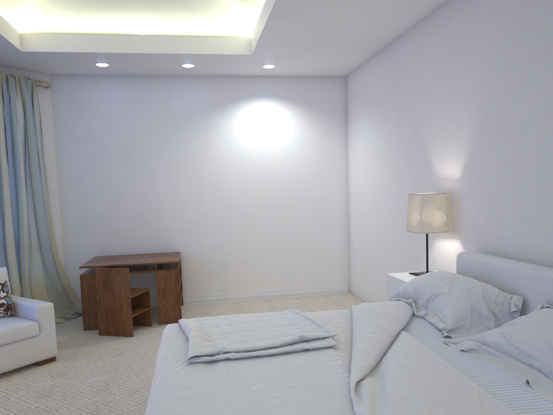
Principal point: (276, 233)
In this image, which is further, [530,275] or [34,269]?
[34,269]

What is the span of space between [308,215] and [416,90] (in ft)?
6.87

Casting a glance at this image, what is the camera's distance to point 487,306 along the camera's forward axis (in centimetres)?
245

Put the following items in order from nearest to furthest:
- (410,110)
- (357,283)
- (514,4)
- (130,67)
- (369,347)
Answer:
(369,347), (514,4), (410,110), (130,67), (357,283)

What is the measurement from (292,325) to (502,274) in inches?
46.0

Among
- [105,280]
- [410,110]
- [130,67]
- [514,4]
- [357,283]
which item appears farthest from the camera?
[357,283]

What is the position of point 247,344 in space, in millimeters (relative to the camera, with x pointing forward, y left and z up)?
(2178, 134, -506)

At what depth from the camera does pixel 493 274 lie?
2.66 metres

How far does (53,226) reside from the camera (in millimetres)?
4996

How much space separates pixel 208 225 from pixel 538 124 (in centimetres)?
357

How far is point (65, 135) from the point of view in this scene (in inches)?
197

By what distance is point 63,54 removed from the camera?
4244 mm

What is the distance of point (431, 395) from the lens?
1573 mm

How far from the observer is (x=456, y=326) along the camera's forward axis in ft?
7.82

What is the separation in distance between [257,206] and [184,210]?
31.7 inches

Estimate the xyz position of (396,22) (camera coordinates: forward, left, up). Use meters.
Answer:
(3.70, -0.93, 1.63)

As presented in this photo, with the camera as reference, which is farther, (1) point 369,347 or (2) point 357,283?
(2) point 357,283

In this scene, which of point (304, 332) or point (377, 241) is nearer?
point (304, 332)

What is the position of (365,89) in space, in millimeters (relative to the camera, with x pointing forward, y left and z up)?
(4893, -909, 1465)

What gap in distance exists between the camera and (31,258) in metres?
4.71

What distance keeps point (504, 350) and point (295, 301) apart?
11.3 ft

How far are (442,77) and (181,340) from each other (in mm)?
2550

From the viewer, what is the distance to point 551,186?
2429mm
